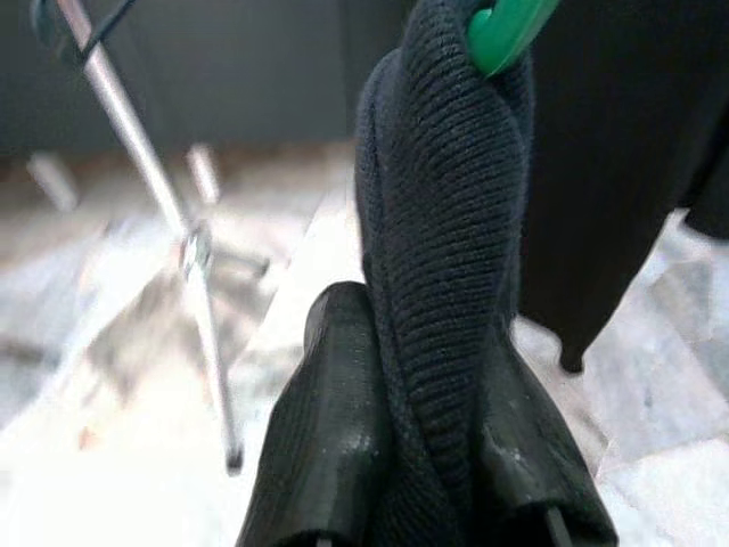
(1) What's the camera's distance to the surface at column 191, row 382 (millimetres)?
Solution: 870mm.
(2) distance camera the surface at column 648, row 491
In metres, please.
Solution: 0.718m.
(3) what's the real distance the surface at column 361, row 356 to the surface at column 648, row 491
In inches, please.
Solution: 33.8in.
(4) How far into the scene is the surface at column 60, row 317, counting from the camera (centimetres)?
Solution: 98.2cm.
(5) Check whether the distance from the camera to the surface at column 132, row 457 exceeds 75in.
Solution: No.
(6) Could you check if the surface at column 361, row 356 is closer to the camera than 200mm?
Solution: Yes.
